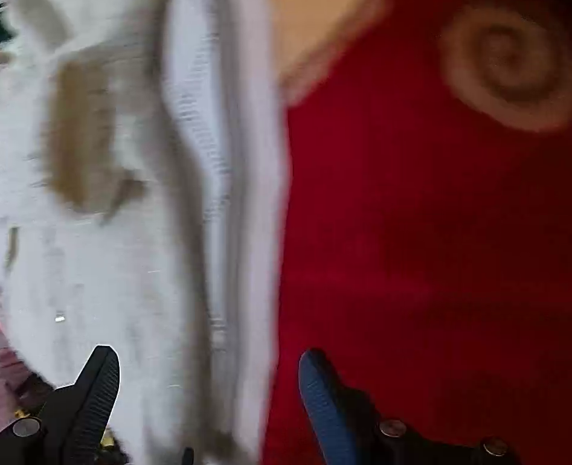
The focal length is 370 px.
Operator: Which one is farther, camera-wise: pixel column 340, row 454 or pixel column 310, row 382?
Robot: Pixel column 310, row 382.
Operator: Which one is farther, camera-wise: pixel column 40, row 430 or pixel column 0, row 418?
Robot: Pixel column 0, row 418.
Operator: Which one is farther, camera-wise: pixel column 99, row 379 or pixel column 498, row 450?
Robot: Pixel column 99, row 379.
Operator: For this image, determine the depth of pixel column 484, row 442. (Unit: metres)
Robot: 0.074 m.
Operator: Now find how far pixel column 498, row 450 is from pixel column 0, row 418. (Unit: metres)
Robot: 2.953 m.
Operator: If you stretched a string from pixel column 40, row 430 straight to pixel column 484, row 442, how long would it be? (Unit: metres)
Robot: 0.109 m.
